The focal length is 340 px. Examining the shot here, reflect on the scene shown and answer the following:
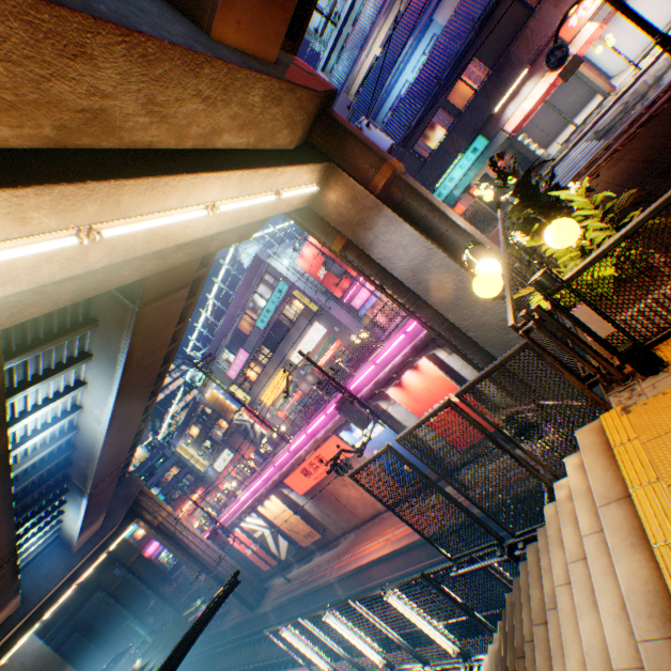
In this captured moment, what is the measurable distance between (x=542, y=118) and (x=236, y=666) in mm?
45928

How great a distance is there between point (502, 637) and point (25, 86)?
9.44 metres

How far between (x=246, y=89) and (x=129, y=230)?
134 inches

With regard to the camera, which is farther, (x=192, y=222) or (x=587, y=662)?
(x=192, y=222)

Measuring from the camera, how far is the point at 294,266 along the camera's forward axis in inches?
1169

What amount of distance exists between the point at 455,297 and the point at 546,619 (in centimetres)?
825

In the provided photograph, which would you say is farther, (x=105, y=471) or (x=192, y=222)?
(x=105, y=471)

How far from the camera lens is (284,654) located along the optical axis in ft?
72.0

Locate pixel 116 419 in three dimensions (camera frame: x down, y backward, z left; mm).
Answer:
(3451, -14047, 8985)

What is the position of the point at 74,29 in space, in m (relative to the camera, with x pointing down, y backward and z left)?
(-3.13, -3.49, 2.67)

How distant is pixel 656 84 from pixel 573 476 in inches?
642

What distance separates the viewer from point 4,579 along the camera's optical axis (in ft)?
52.4

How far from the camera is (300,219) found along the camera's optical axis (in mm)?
11864

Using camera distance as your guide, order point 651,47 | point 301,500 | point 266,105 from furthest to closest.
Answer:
point 301,500 > point 651,47 > point 266,105

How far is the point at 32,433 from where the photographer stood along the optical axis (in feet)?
40.7

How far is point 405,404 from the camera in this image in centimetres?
1575

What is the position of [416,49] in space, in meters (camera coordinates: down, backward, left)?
(-17.23, -20.62, -4.87)

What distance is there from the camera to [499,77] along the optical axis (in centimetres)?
1743

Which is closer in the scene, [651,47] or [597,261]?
[597,261]

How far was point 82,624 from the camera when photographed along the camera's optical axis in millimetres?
67184

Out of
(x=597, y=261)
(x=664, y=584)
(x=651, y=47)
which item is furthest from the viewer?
(x=651, y=47)

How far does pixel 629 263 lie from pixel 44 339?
12.9 m

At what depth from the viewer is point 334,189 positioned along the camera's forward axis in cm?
1059
